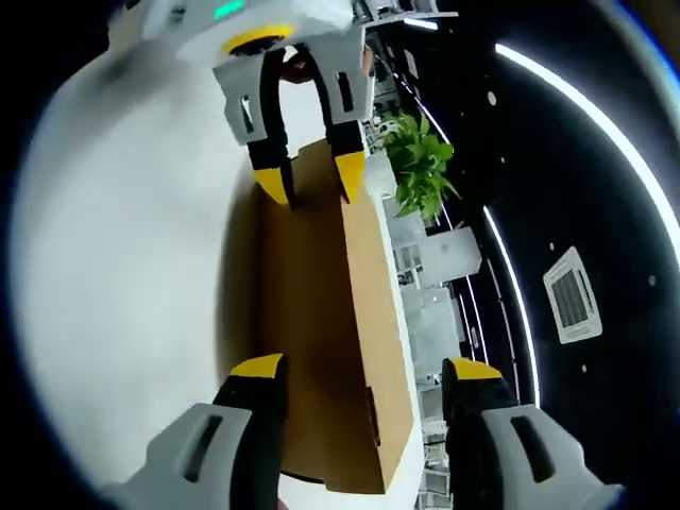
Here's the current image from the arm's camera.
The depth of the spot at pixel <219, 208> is 0.162m.
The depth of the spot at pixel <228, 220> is 0.172m.
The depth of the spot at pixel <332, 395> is 0.112m.
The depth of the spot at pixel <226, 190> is 0.173m.
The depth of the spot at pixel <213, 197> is 0.157m.
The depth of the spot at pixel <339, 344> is 0.124m.
